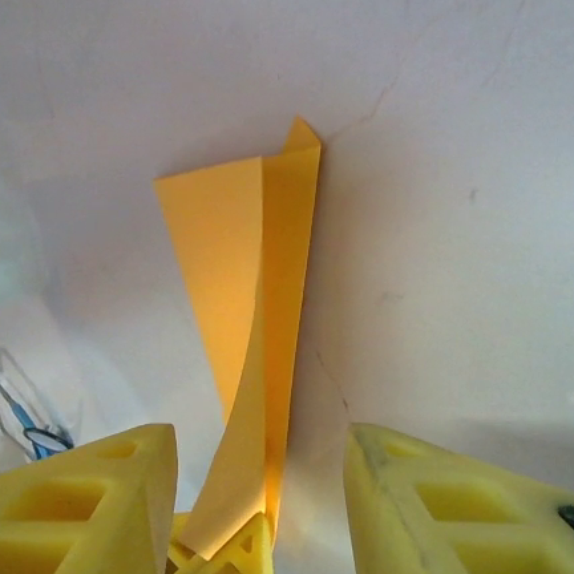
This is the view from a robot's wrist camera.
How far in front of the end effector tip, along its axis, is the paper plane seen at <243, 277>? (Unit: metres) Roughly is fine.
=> 0.09
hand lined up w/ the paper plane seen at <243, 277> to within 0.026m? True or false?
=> True.
